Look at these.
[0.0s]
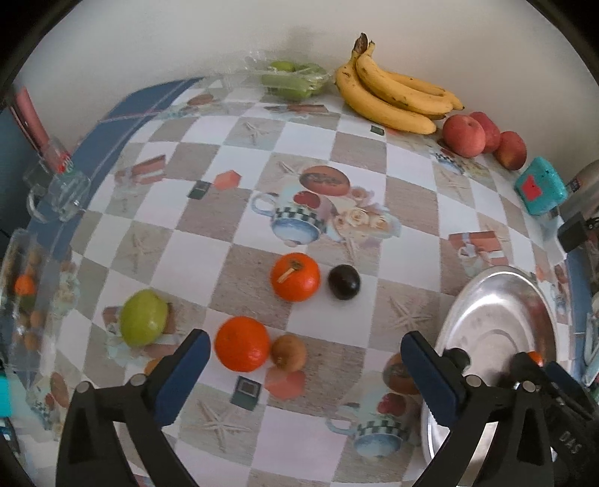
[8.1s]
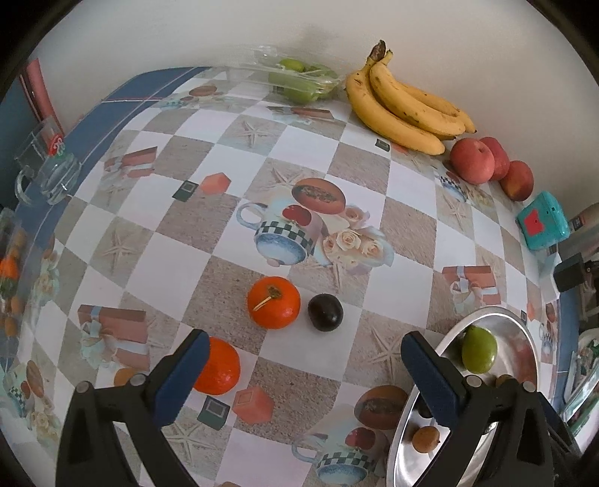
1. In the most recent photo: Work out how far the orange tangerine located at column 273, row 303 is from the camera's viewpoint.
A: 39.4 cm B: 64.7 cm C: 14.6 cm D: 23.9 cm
C
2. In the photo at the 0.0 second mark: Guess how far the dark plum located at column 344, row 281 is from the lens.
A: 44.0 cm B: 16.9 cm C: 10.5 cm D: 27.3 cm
B
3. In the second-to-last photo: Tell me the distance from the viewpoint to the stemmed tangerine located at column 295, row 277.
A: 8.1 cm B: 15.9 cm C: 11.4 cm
B
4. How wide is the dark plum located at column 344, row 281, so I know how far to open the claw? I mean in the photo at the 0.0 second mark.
2.5 cm.
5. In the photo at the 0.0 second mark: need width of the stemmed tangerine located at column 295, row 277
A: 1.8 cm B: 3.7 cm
B
